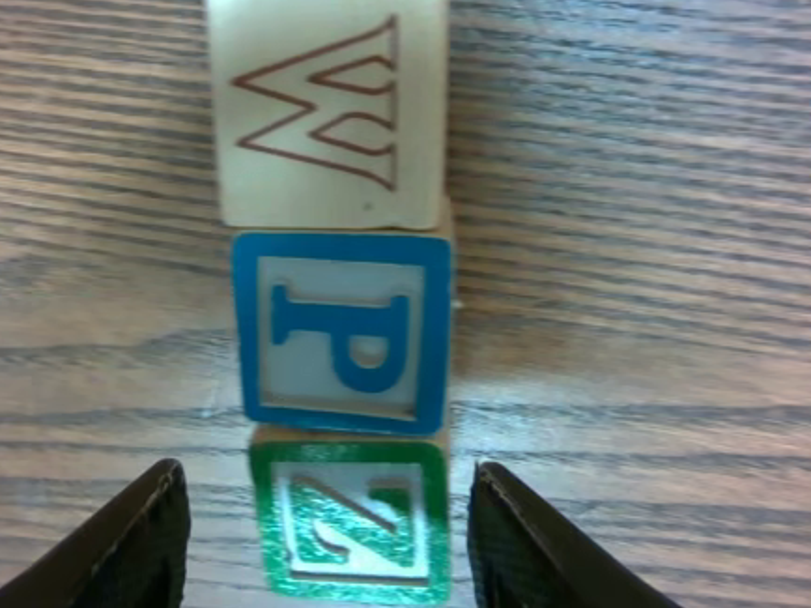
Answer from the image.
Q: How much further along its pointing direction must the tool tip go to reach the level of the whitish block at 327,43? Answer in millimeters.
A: Still 6 mm.
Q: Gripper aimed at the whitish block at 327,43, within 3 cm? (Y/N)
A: N.
